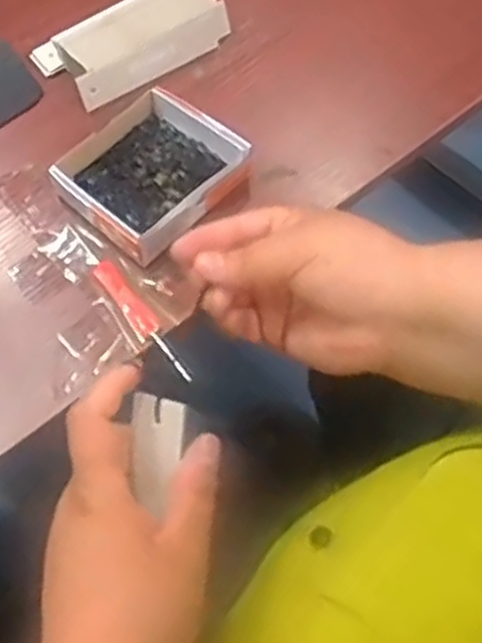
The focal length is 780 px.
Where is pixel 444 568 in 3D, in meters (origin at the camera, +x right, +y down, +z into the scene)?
(0.062, 0.074, 0.271)

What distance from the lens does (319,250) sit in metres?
0.390

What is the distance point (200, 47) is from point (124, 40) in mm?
67

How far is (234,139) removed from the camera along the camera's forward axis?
55.0cm

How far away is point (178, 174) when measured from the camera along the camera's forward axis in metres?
0.573

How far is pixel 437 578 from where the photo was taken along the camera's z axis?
271mm

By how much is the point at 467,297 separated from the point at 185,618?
18.9 cm

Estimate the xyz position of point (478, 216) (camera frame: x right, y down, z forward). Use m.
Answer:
(0.400, -0.185, 1.371)

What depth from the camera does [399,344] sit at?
396 millimetres

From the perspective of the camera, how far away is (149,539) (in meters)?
0.362

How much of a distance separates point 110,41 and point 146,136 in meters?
0.088

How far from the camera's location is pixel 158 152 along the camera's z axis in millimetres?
583

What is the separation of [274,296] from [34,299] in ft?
0.629

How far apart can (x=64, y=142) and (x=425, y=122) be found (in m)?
0.279

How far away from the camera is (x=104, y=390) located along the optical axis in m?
0.377

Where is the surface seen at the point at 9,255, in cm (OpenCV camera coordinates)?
(-16.6, -4.8, 54.8)

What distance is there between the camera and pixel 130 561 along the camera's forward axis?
1.160ft

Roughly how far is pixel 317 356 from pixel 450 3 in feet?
1.367
